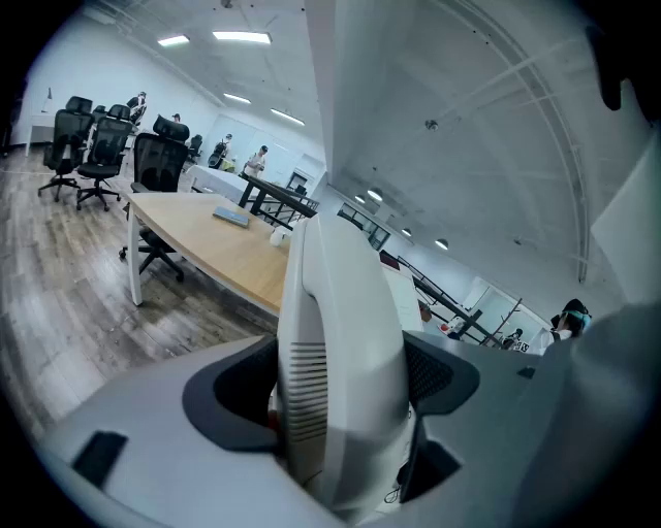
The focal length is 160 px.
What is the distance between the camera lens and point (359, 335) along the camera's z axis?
0.066 m

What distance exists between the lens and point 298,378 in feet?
0.226

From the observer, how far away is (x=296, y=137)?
416.2 cm

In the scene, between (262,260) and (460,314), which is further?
(460,314)

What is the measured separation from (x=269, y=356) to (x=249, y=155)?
5.942 meters

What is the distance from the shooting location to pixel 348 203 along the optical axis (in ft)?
18.513

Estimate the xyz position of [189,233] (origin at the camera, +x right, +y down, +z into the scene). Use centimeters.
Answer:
(-59.9, -11.6, 52.2)

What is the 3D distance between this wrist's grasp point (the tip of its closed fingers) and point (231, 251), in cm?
68.3

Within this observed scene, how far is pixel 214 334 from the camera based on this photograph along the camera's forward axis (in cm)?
92.1

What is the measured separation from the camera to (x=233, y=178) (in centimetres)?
197.4

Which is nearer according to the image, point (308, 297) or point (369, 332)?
point (369, 332)

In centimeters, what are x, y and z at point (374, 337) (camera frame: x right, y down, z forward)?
(2.0, 3.6, 6.8)

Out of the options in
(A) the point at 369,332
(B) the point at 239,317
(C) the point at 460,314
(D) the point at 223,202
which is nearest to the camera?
(A) the point at 369,332

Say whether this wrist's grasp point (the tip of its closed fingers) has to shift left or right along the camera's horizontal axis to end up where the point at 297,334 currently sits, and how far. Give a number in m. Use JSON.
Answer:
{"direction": "left", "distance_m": 0.026}

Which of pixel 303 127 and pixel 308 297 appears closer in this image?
pixel 308 297

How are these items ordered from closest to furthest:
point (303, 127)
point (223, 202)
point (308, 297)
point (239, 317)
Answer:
1. point (308, 297)
2. point (223, 202)
3. point (239, 317)
4. point (303, 127)

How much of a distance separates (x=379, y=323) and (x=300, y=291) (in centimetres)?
4.8

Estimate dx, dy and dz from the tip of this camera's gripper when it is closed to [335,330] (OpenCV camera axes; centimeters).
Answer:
(-0.6, -2.3, -4.5)

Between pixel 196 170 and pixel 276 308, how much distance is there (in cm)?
232.3

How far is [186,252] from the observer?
455 mm

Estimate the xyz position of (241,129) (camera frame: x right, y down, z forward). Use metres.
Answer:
(-2.944, -4.309, 3.774)

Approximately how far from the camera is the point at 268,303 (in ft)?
1.687

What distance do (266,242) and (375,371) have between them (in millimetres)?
936

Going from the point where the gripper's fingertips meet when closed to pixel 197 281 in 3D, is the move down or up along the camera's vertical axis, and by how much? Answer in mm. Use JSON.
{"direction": "down", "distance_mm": 131}

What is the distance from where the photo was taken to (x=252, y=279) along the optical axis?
553mm

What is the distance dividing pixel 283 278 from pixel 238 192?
64.01 inches

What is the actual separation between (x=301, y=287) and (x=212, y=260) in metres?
0.582
